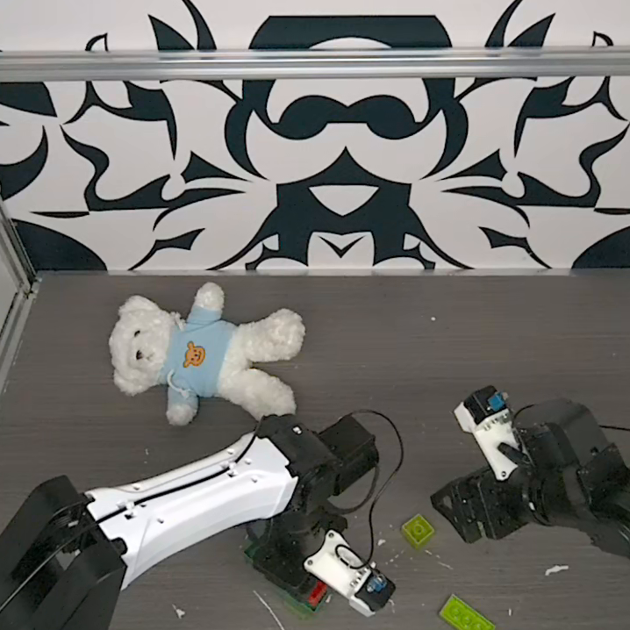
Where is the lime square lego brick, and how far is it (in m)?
(418, 530), 0.902 m
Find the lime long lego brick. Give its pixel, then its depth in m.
(463, 618), 0.842 m
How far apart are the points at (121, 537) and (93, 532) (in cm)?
2.7
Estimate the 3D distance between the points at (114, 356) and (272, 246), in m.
0.358
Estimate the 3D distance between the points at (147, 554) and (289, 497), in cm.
15.3
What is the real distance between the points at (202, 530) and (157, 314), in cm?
57.4
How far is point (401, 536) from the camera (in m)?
0.915
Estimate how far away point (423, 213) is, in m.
1.182
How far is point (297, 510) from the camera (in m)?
0.612
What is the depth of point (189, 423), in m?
1.008
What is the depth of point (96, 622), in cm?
45.4
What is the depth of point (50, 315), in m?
1.205
